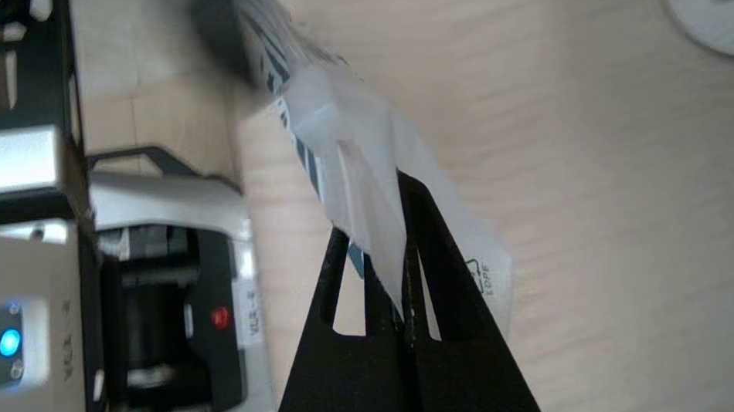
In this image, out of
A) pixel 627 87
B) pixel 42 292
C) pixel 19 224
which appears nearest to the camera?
pixel 627 87

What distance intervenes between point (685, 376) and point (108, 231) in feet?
2.70

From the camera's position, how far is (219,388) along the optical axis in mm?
750

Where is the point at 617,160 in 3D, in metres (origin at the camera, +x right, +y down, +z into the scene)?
(0.130, -0.024, 0.262)

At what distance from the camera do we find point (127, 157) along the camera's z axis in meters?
0.85

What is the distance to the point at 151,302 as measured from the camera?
2.676 ft

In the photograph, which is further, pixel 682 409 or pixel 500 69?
pixel 500 69

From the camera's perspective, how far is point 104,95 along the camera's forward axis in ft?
3.79

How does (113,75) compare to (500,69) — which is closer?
(500,69)

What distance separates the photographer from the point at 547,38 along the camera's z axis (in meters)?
0.28

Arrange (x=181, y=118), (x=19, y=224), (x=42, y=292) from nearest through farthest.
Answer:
(x=42, y=292), (x=19, y=224), (x=181, y=118)

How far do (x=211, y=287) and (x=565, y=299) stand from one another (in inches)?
25.35

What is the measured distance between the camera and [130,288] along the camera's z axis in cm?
83.2

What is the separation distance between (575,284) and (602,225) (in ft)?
0.11

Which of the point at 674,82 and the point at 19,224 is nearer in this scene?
the point at 674,82

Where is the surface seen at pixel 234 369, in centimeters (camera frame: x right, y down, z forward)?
(-20.4, 25.1, 74.9)

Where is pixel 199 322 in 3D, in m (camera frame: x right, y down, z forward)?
(-0.265, 0.184, 0.769)

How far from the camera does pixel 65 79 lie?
0.45 meters

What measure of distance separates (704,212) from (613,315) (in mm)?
73

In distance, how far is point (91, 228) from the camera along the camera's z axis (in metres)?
0.46

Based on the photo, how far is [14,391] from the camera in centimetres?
32.6

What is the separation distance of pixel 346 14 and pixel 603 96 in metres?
0.15

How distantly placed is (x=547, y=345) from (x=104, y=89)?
1222 millimetres
